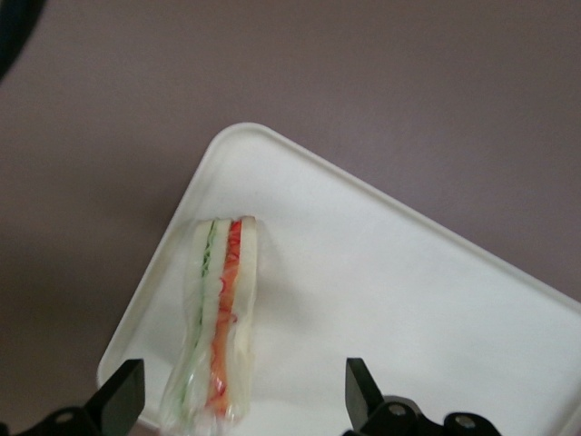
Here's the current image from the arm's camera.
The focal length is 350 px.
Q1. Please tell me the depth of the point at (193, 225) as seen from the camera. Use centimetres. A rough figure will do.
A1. Roughly 29 cm.

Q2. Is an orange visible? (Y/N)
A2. N.

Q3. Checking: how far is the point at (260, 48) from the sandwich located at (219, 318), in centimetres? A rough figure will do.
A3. Roughly 20 cm.

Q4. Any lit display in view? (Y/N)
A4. N.

